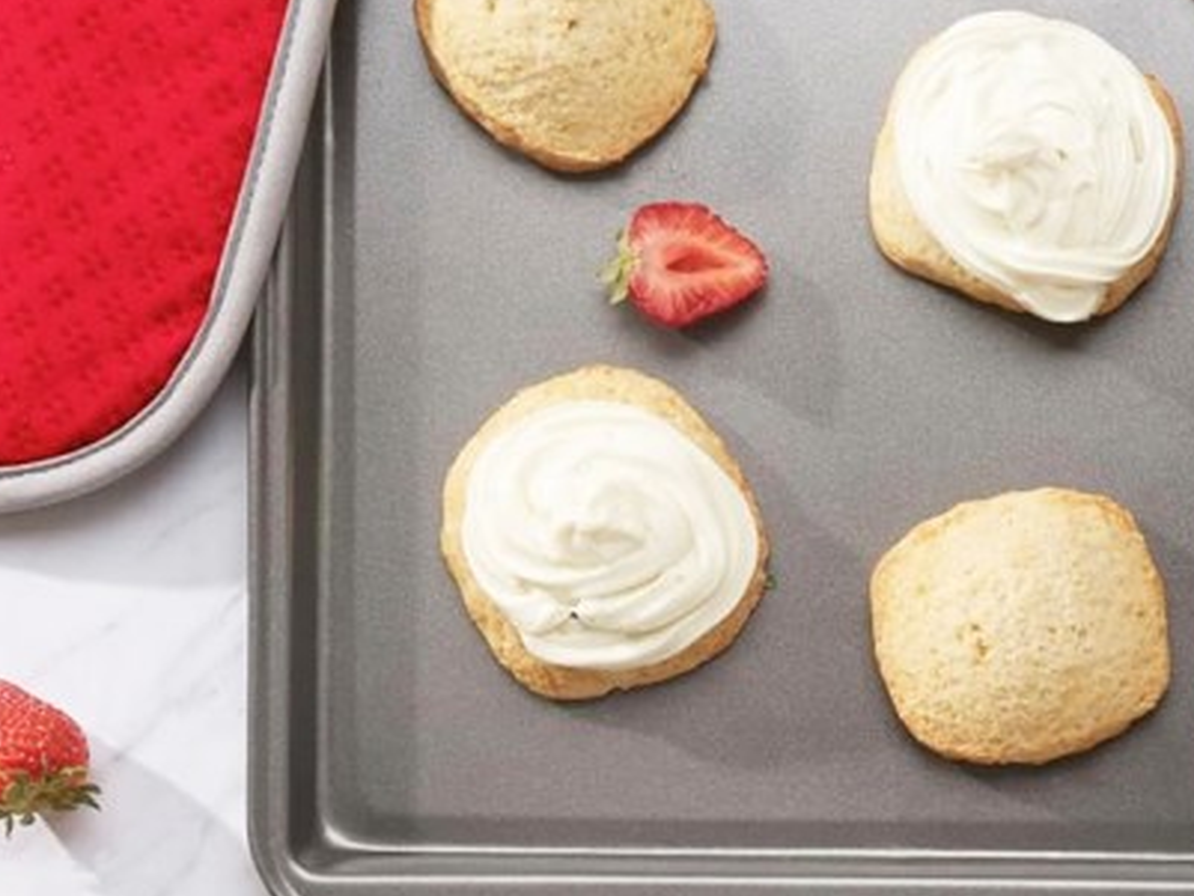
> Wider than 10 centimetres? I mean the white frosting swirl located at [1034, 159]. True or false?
false
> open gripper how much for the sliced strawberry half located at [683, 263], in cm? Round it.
roughly 3 centimetres
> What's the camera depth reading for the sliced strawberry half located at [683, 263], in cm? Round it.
roughly 96 centimetres
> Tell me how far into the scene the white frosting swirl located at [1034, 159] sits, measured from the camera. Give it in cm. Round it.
roughly 94 centimetres
